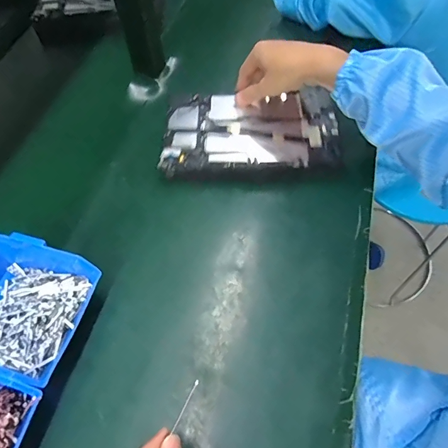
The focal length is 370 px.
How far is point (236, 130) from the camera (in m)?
0.500
